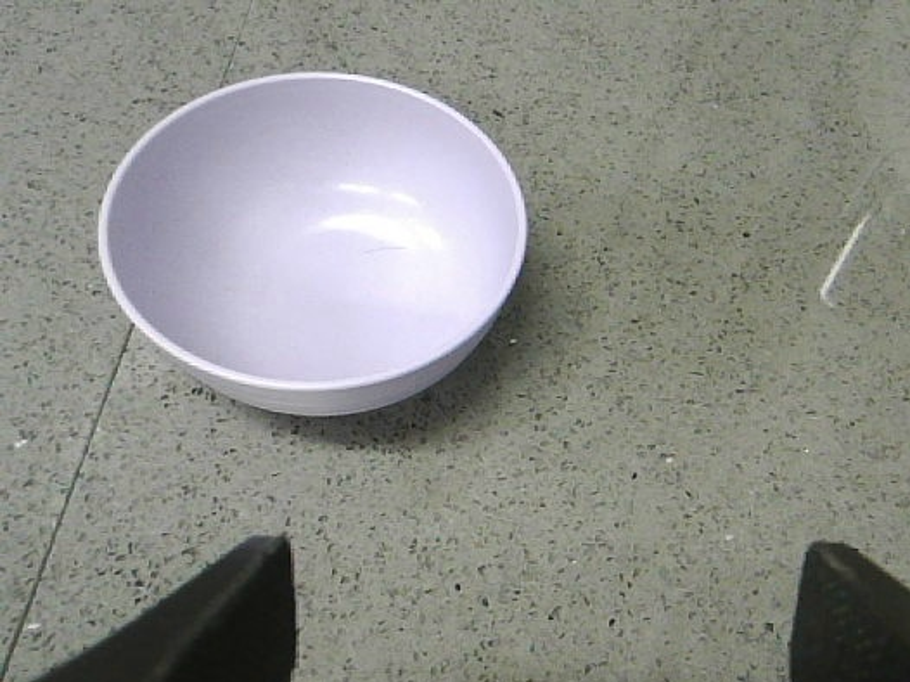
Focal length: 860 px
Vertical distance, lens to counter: 0.27 m
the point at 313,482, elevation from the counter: 0.00 m
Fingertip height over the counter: 0.16 m
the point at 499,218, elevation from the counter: 0.05 m
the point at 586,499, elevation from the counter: 0.00 m
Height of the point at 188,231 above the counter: 0.03 m
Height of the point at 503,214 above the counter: 0.05 m
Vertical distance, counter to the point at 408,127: 0.05 m
